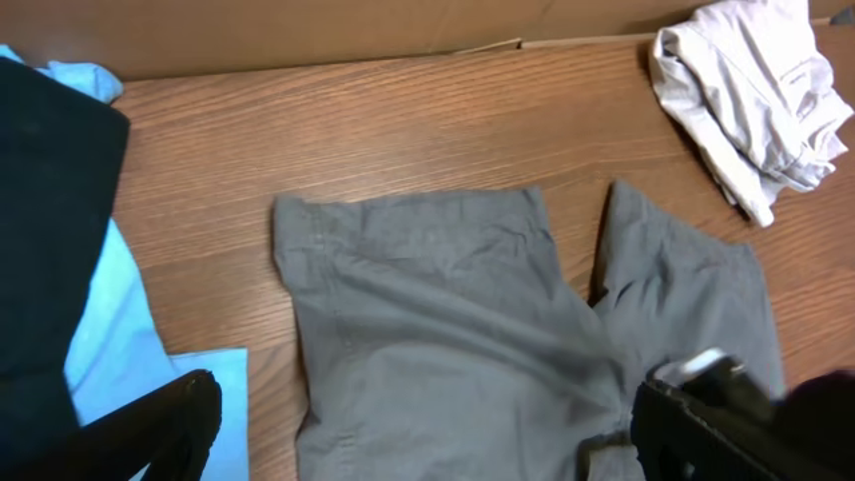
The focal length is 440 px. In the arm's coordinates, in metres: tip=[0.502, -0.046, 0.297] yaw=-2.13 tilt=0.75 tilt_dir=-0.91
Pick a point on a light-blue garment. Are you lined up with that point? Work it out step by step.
Light-blue garment: pixel (120, 366)
Spot straight below the gripper: (317, 358)
Gap right in the picture ≈ -0.144 m
Gap up in the picture ≈ -0.008 m
Picture right, in the arm's axes = (cos(yaw), sin(yaw)) = (cos(-2.13), sin(-2.13)) = (-0.531, -0.848)
Picture up, in the arm's axes = (-sin(yaw), cos(yaw)) = (0.848, -0.531)
Move = gap right * picture right + gap up * picture up = -0.144 * (-0.531, -0.848) + (-0.008) * (0.848, -0.531) = (0.070, 0.126) m
New position = tip + move = (0.502, -0.046) + (0.070, 0.126) = (0.572, 0.080) m
Length of the move = sqrt(0.070^2 + 0.126^2) = 0.144 m
Lined up (within 0.02 m)? 0.144 >= 0.02, so no
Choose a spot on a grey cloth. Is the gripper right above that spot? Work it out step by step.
Grey cloth: pixel (473, 372)
Spot straight below the gripper: (317, 358)
Gap right in the picture ≈ 0.148 m
Gap up in the picture ≈ -0.011 m
Picture right, in the arm's axes = (cos(yaw), sin(yaw)) = (cos(-2.13), sin(-2.13)) = (-0.531, -0.848)
Picture up, in the arm's axes = (-sin(yaw), cos(yaw)) = (0.848, -0.531)
Move = gap right * picture right + gap up * picture up = 0.148 * (-0.531, -0.848) + (-0.011) * (0.848, -0.531) = (-0.088, -0.120) m
New position = tip + move = (0.502, -0.046) + (-0.088, -0.120) = (0.414, -0.166) m
Length of the move = sqrt((-0.088)^2 + (-0.120)^2) = 0.149 m
Lined up (within 0.02 m)? 0.149 >= 0.02, so no
